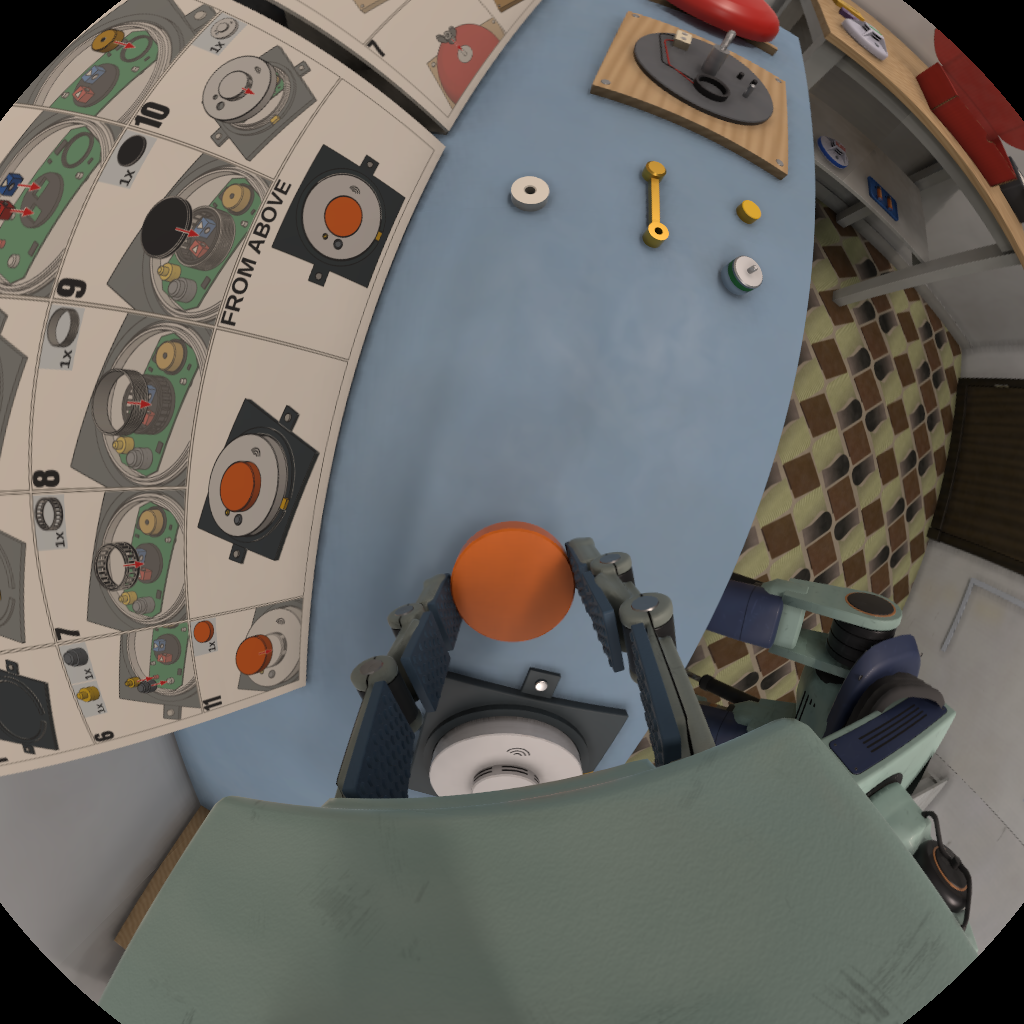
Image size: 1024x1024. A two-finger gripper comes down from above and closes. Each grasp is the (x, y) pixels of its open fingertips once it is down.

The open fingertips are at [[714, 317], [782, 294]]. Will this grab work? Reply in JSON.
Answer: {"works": false, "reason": "slips"}

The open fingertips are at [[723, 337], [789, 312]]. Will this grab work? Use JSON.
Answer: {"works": false, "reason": "misses"}

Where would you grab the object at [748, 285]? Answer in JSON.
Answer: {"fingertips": [[718, 250], [755, 306]]}

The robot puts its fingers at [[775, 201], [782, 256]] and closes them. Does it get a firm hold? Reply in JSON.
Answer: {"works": false, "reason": "misses"}

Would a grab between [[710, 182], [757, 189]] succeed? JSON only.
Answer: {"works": false, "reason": "misses"}

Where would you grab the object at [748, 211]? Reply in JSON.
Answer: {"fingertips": [[728, 195], [763, 233]]}

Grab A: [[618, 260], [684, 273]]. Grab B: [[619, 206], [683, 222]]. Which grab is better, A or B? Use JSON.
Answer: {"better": "B", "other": "misses"}

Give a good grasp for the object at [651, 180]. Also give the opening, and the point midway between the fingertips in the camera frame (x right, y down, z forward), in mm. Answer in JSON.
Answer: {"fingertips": [[632, 201], [672, 211]], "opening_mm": 29, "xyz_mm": [94, -205, 192]}

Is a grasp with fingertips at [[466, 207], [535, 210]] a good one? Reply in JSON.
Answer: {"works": false, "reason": "finger_hits_object"}

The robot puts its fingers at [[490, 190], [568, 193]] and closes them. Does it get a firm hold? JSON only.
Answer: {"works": true}

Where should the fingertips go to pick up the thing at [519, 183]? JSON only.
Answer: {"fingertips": [[495, 194], [564, 199]]}

